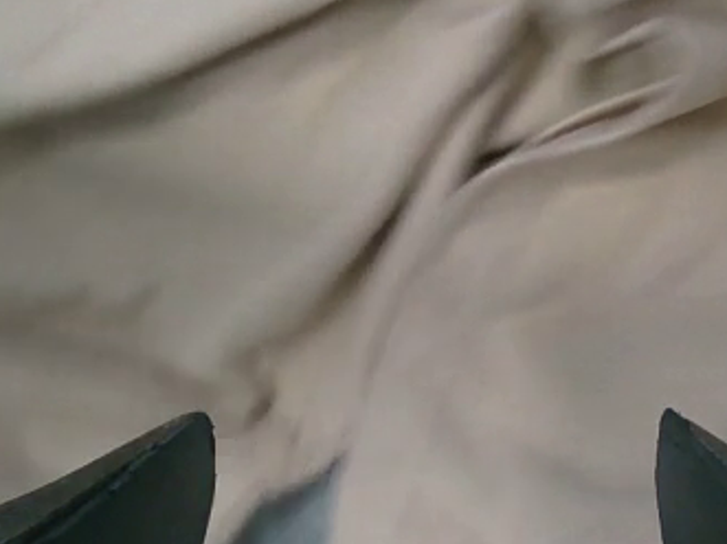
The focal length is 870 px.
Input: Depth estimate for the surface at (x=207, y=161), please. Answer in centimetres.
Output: about 27.3 centimetres
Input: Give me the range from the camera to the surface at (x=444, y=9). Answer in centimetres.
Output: about 21.8 centimetres
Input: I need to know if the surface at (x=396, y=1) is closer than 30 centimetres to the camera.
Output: yes
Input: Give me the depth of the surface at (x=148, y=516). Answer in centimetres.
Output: about 12.0 centimetres
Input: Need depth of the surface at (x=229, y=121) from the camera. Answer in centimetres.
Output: about 26.8 centimetres
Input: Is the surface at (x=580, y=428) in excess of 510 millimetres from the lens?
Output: no
